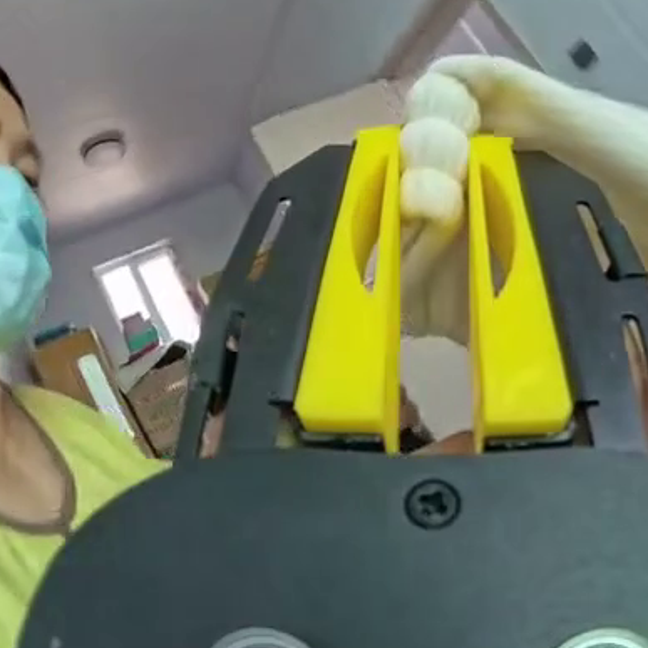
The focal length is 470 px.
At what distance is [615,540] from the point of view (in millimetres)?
46

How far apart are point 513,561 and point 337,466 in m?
0.023

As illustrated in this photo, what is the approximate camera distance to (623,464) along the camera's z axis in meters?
0.050

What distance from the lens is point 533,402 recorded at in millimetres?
65

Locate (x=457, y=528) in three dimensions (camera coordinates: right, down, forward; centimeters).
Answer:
(1.4, 2.4, 5.2)

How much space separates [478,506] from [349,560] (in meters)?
0.016

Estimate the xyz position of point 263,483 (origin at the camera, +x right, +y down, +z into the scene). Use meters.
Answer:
(-0.008, 0.020, 0.060)

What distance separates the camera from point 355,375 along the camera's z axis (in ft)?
0.241

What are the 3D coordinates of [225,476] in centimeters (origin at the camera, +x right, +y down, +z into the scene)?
(-1.3, 2.0, 6.2)

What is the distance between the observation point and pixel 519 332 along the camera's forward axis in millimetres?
71

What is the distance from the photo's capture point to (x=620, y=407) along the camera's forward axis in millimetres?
61

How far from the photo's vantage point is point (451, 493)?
2.17 inches

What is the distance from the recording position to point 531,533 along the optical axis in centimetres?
5.0

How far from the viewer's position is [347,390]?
0.238 ft
